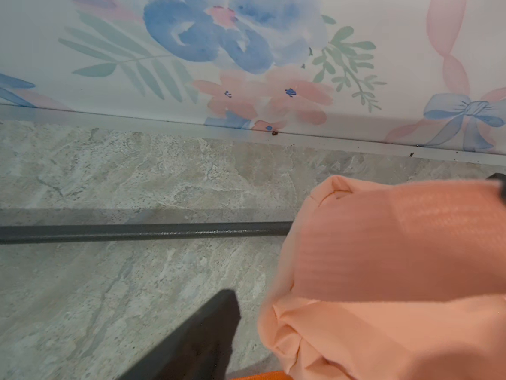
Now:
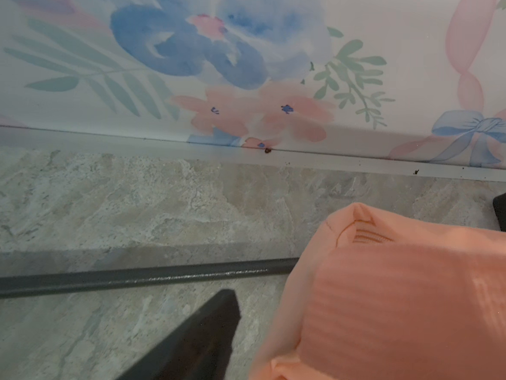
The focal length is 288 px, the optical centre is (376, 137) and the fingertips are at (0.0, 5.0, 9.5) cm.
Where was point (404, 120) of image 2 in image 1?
[397, 103]
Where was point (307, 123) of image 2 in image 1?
[309, 105]
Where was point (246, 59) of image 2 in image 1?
[254, 46]
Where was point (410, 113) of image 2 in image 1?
[401, 96]
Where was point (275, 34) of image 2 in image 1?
[278, 22]
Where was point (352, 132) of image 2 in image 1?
[350, 115]
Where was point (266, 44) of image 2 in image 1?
[271, 32]
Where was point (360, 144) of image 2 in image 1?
[358, 127]
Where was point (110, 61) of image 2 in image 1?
[142, 49]
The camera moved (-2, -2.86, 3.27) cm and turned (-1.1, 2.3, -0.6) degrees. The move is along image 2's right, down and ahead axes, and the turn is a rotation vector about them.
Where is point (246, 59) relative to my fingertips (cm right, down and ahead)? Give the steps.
In image 1: (254, 46)
Lens distortion: small
Corrected for the turn = (254, 46) rotated by (1.1, -2.3, 0.6) degrees = (240, 37)
Shift in y = 37 − 59 = -22 px
Pixels from centre = 37 − 137 = -100 px
Depth = (focal length × move down − pixels from centre × move ahead) ÷ shift = (288 × (-2.86) − (-100) × 3.27) ÷ (-22) = (-823.68 − (-327)) ÷ (-22) = -496.68 ÷ (-22) = 22.6 cm
Right of the camera ≈ -10.2 cm
Down from the camera ≈ -5.7 cm
From the fingertips = (right, down, depth) − fingertips = (-10.2, -5.7, 22.6) − (0.0, 5.0, 9.5) = (-10.2, -10.7, 13.1) cm
Between the fingers? no
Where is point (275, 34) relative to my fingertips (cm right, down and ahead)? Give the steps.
In image 1: (278, 22)
Lens distortion: small, but non-square pixels can throw off triangulation
Estimated depth ≈ 21.8 cm
Right of the camera ≈ -7.6 cm
Down from the camera ≈ -7.3 cm
From the fingertips = (right, down, depth) − fingertips = (-7.6, -7.3, 21.8) − (0.0, 5.0, 9.5) = (-7.6, -12.3, 12.3) cm
Between the fingers? no
